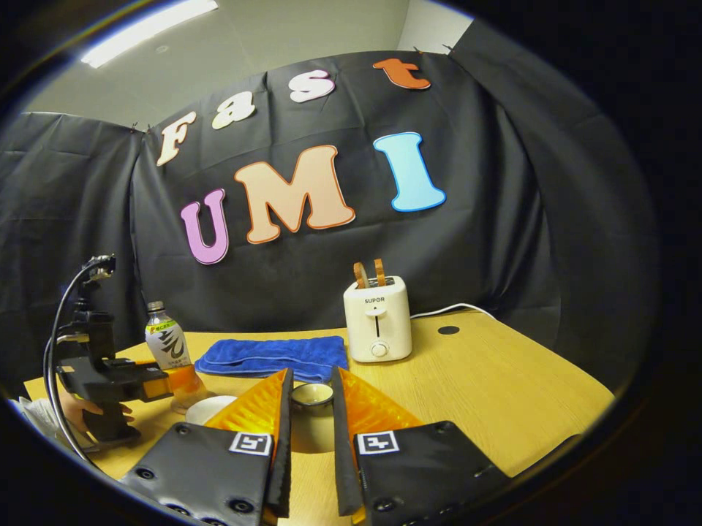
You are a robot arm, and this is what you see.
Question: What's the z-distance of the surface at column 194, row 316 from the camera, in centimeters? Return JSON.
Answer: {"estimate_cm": 79}

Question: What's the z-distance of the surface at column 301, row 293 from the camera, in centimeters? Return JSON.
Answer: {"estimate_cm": 76}

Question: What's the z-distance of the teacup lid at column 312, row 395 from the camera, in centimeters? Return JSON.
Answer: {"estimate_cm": 11}

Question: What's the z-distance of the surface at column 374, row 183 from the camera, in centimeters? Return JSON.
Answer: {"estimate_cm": 71}

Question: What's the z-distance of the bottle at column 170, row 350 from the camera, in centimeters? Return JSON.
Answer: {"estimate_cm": 23}

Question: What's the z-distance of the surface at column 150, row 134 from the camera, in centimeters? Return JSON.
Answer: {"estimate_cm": 86}

